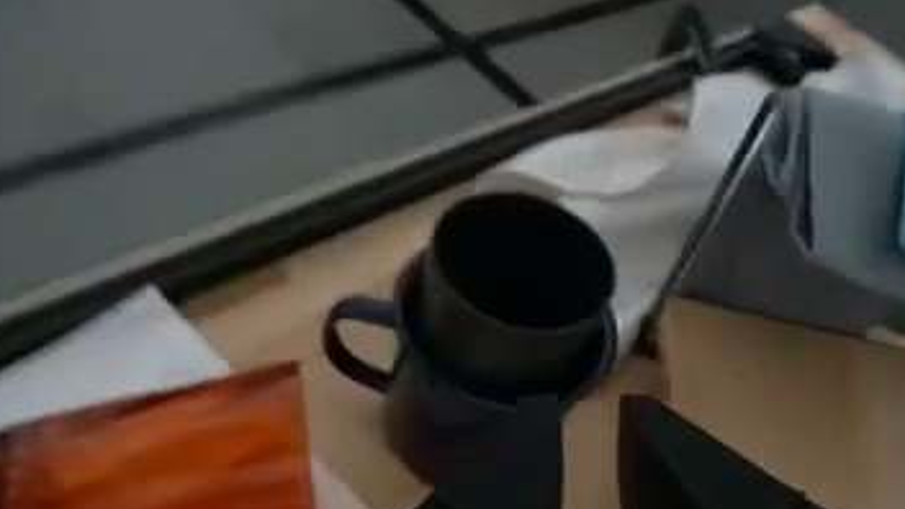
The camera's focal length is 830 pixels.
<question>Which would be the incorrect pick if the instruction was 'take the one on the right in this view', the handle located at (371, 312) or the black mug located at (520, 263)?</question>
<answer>the handle</answer>
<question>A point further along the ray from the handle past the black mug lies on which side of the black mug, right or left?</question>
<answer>right</answer>
